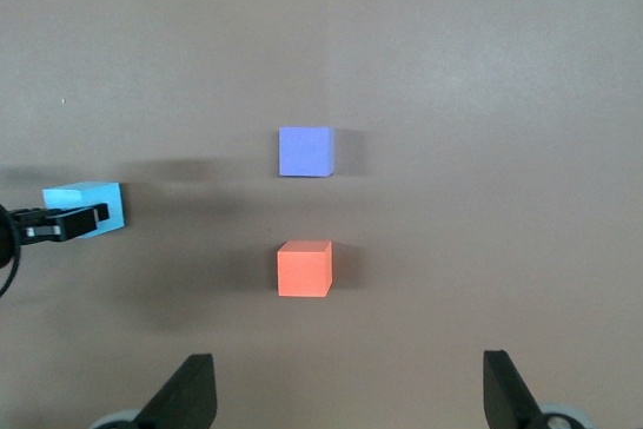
A grasp on the blue block located at (307,147) requires a jaw opening of about 6.7 cm.
The orange block located at (304,262) lies at roughly 58.3 cm from the camera.
